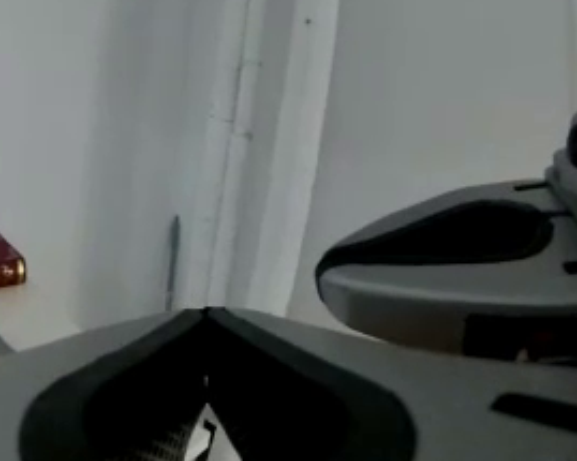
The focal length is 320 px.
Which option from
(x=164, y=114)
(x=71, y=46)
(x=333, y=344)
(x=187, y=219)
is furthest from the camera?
(x=187, y=219)

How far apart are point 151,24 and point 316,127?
0.569 meters

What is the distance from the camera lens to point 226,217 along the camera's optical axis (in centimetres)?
67.9

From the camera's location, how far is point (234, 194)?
664mm

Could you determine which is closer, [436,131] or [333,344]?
[333,344]

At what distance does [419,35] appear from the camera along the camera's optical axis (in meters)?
0.626

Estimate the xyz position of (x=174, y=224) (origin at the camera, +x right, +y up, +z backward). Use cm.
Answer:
(-36.2, 1.1, -101.5)

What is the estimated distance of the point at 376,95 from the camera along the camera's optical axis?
0.690m

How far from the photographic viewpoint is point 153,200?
3.028ft

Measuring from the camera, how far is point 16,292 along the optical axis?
1.434 ft

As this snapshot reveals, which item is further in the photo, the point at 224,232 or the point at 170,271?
the point at 170,271

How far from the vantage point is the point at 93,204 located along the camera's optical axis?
731mm

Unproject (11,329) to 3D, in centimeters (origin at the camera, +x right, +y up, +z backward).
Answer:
(-37.3, -16.7, -36.1)

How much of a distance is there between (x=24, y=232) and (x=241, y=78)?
0.602m

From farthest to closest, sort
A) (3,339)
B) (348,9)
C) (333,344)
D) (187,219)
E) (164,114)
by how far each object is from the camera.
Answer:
(187,219), (164,114), (348,9), (3,339), (333,344)

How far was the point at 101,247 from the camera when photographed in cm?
79.8

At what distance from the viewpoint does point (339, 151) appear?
2.453ft

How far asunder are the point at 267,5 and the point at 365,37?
24.2 cm

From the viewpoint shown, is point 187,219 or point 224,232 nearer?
point 224,232

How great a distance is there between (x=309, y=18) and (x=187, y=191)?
63.5 cm

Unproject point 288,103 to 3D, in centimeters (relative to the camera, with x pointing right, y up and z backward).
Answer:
(0.7, 23.3, -58.2)

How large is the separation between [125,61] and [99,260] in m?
0.557

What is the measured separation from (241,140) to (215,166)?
0.280 ft
